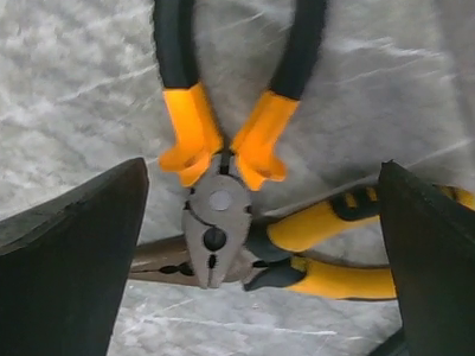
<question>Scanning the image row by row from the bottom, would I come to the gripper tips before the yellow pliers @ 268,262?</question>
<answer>no</answer>
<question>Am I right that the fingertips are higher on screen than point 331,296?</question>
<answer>yes</answer>
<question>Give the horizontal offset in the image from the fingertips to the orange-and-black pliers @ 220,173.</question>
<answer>left 1.4 centimeters</answer>
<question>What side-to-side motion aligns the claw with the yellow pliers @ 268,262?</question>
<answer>right 0.2 centimeters</answer>
